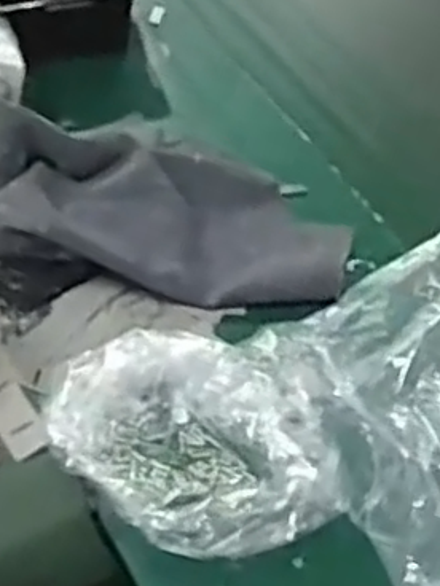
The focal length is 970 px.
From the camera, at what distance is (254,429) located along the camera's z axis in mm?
590

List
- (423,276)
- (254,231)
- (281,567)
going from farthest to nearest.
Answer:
(254,231)
(423,276)
(281,567)

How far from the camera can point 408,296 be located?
2.138ft

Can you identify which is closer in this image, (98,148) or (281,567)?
(281,567)

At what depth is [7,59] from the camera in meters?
0.770

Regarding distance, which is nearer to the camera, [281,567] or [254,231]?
[281,567]

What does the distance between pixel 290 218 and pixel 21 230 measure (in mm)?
204

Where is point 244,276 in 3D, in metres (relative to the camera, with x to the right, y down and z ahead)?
(0.018, -0.012, 0.692)

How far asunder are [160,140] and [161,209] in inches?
3.36

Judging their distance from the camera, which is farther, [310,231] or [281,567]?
[310,231]

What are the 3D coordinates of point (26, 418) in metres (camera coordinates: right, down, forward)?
(-0.120, 0.078, 0.610)

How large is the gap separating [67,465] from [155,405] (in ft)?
0.227

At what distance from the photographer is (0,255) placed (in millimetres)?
644

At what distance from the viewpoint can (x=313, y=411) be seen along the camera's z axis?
23.54 inches

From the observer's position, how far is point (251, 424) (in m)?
0.590

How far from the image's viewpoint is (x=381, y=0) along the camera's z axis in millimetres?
2136

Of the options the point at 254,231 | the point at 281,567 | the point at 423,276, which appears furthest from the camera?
the point at 254,231

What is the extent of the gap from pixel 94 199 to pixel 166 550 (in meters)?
0.253

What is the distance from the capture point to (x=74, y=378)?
60.5 centimetres

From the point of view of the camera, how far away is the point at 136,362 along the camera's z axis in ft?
1.975

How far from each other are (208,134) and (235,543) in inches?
14.20

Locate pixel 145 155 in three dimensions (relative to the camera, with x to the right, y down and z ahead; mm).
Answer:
(-53, -100, 719)
